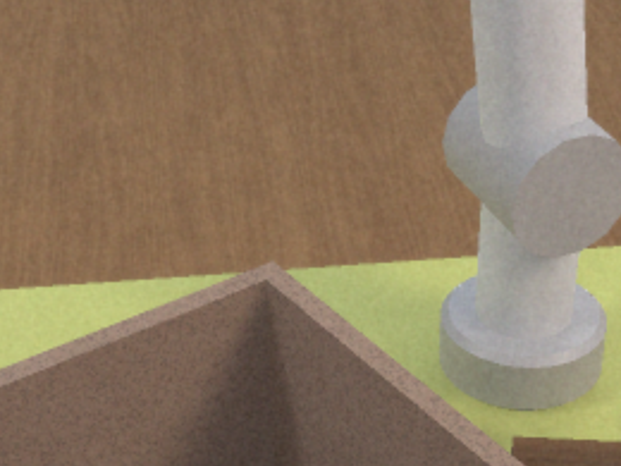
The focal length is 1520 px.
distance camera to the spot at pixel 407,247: 246 cm.
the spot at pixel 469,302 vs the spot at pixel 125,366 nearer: The spot at pixel 125,366.
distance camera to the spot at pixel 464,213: 255 cm.
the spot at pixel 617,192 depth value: 72 cm.
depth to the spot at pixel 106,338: 63 cm.
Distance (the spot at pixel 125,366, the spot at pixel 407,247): 184 cm.
